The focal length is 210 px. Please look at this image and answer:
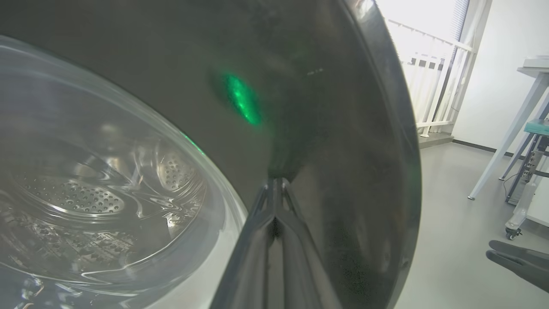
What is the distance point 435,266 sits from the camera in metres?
0.745
